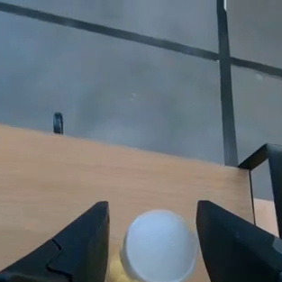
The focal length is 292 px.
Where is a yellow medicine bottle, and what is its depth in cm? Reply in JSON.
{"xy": [157, 251], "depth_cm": 10.0}
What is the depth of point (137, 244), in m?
0.100
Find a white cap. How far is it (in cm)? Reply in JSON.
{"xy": [183, 248], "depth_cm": 10.2}
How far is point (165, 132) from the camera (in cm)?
144.3
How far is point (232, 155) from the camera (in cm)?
145.0
